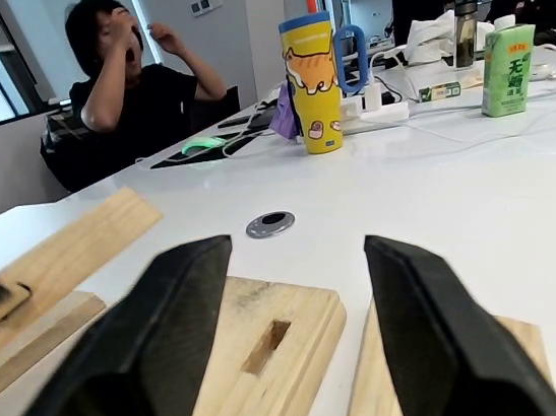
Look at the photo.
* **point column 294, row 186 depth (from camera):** 0.450 metres
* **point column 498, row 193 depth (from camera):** 0.295 metres
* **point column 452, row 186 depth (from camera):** 0.332 metres
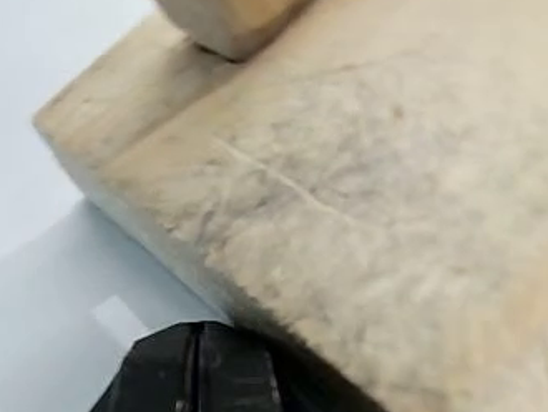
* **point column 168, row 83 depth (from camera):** 0.105 metres
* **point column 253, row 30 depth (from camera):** 0.104 metres
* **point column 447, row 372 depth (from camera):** 0.062 metres
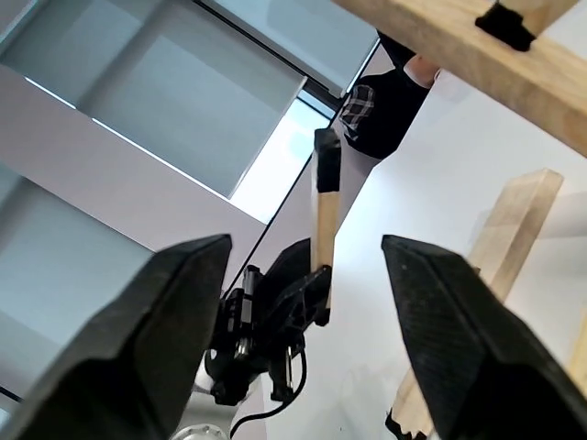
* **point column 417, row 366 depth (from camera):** 0.079 metres
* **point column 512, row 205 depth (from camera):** 0.231 metres
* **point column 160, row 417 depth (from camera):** 0.060 metres
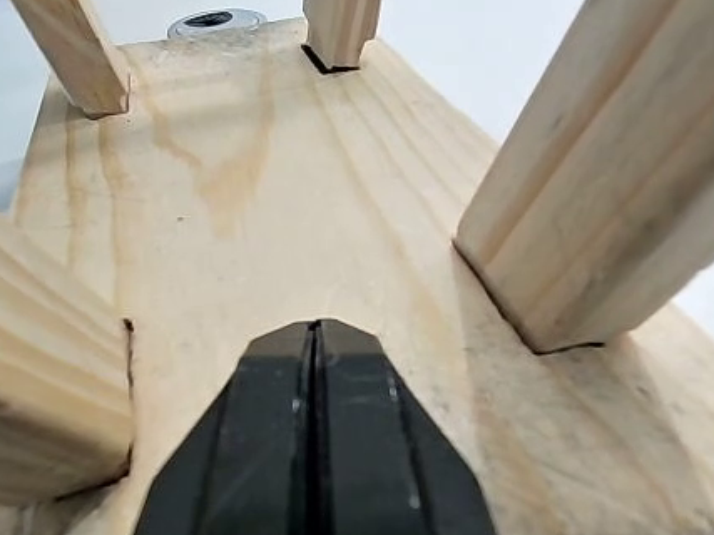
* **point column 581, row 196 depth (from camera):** 0.092 metres
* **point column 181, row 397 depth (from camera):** 0.093 metres
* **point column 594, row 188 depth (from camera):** 0.090 metres
